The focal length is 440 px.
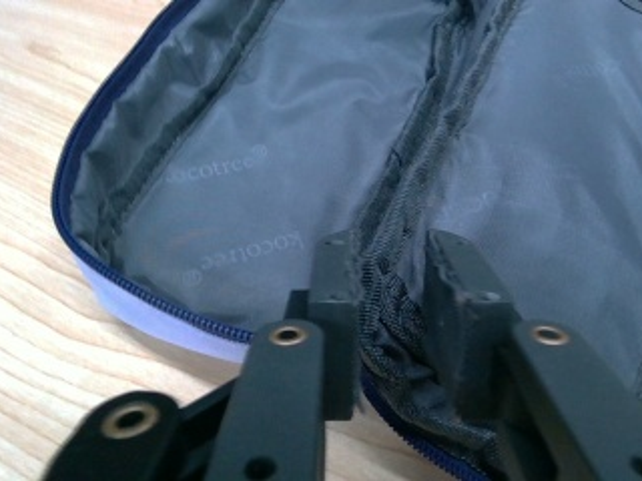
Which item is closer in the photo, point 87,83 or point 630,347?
point 630,347

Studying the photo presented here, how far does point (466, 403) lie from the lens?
74 millimetres

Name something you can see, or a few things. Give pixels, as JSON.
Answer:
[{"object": "pencil case", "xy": [233, 171]}]

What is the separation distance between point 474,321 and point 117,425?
54 mm

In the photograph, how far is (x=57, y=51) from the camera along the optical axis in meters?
0.248

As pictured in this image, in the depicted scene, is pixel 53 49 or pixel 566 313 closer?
pixel 566 313

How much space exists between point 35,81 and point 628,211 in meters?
0.275

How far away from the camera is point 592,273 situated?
110mm

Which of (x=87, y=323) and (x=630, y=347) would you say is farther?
(x=87, y=323)

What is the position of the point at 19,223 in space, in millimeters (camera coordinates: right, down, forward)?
(-126, -7, 192)

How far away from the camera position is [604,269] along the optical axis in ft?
0.360

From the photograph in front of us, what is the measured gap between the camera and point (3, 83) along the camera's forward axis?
9.45 inches

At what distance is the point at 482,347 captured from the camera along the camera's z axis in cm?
7.2

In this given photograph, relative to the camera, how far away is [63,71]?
0.784 ft

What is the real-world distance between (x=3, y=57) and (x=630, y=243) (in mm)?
309

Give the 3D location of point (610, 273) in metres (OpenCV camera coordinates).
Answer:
(0.077, 0.009, 0.110)

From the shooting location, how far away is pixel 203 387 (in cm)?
14.2

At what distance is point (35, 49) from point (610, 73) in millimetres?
285
